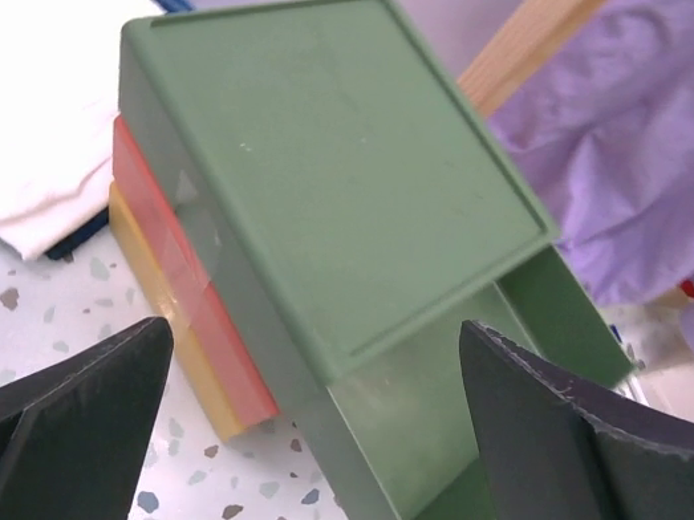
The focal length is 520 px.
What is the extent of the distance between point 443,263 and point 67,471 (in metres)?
0.206

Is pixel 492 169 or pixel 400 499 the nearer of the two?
pixel 400 499

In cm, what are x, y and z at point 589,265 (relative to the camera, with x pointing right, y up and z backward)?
(25.9, -0.6, -55.2)

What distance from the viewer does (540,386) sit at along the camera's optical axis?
0.093m

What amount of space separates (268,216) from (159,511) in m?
0.249

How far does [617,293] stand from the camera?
1.783 feet

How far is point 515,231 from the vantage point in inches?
11.80

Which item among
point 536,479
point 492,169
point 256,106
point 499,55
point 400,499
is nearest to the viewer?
point 536,479

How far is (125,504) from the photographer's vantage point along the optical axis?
0.381ft

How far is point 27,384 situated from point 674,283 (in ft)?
1.836

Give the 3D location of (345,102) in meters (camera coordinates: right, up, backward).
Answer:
(-0.001, 0.087, -0.285)

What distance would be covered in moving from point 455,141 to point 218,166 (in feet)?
0.489

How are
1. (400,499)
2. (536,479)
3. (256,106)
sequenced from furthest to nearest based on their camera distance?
(400,499) > (256,106) > (536,479)

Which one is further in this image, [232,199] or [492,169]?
[492,169]

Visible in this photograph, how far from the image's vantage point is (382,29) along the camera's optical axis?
1.064 feet

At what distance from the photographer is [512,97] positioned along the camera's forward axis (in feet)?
1.680

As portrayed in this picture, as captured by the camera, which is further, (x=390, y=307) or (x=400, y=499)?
(x=400, y=499)

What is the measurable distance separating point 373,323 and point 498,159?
0.479 ft

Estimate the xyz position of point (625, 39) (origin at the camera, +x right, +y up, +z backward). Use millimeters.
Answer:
(240, 190, -436)

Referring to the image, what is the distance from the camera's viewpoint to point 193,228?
10.45 inches

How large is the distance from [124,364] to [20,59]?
1.340ft

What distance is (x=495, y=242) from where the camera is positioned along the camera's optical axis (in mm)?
289

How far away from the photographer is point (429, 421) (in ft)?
1.005
